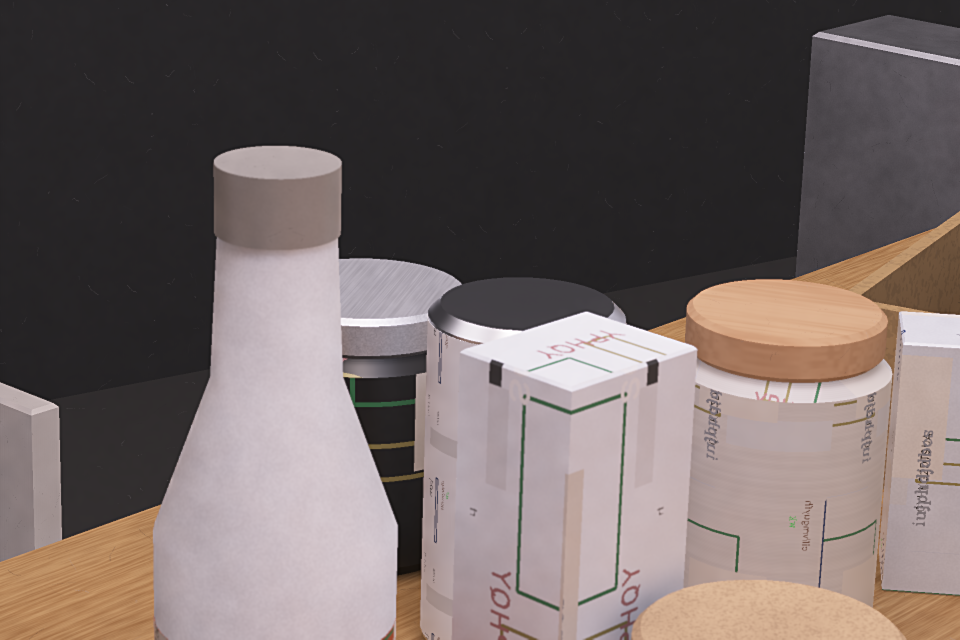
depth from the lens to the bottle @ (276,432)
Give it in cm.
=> 61.7cm
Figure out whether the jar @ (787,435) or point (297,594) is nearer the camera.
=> point (297,594)
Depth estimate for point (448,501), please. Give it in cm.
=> 86.9cm
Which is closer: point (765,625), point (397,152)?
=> point (765,625)
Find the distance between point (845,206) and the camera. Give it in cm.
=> 229.5cm
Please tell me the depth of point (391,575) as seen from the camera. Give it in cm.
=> 64.0cm
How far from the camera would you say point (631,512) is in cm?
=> 64.0cm
